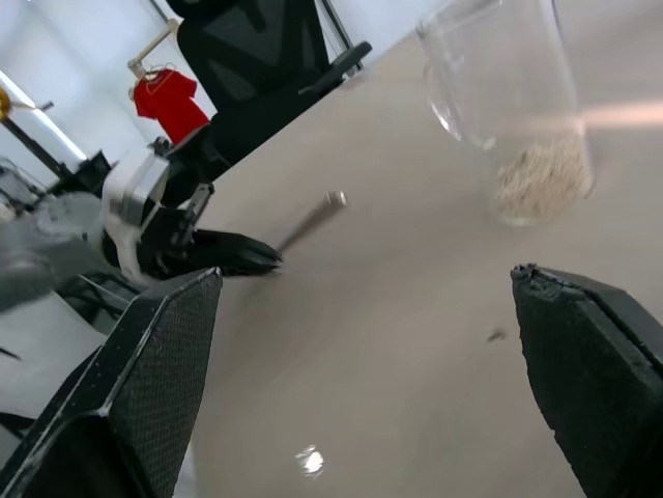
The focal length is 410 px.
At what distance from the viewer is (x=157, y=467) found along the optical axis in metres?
0.065

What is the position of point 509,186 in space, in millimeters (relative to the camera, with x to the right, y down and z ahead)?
(107, -37, 237)

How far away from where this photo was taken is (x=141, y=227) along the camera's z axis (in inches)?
11.64

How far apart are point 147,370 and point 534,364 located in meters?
0.077

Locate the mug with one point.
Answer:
(508, 93)

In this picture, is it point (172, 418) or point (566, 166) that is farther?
point (566, 166)

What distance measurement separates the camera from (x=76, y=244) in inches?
13.36

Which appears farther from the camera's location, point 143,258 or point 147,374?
point 143,258

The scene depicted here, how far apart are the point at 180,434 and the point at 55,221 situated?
343 millimetres

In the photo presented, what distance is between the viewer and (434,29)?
19.0 centimetres

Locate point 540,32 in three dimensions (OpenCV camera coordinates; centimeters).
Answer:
(10.2, -10.3, 19.2)

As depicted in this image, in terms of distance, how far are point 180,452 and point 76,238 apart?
324 millimetres

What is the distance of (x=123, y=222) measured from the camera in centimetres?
29.0

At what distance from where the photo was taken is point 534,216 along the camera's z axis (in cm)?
23.9

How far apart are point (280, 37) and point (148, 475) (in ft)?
4.041

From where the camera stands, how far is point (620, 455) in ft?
0.202

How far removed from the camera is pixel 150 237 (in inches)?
11.82

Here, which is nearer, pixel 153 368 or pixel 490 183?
pixel 153 368
